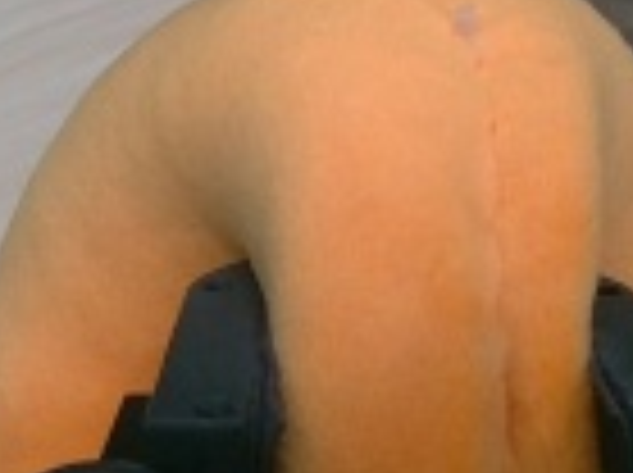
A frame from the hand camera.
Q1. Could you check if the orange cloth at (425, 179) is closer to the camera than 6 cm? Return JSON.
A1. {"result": false}

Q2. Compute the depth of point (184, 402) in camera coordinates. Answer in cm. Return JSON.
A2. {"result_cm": 7.7}

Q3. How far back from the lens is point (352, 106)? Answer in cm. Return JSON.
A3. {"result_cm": 8.9}

